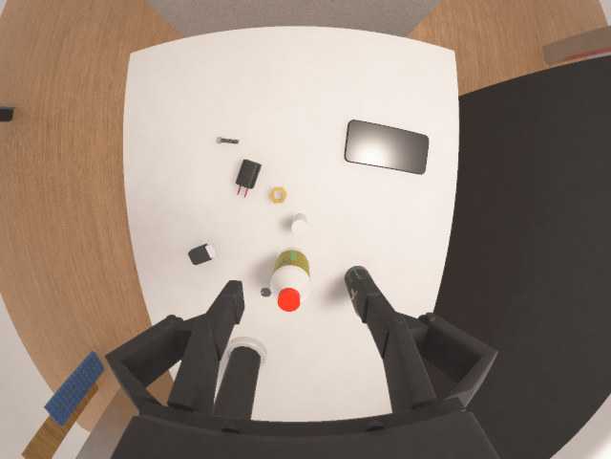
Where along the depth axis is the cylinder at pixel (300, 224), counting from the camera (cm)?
roughly 37 cm
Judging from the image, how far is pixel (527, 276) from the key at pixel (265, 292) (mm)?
roughly 578 mm
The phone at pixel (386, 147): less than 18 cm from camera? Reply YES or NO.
NO
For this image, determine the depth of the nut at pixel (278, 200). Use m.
roughly 0.40 m
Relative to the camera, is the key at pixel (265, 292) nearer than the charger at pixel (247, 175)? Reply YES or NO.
NO
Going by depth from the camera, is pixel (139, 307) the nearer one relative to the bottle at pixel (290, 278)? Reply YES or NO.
NO
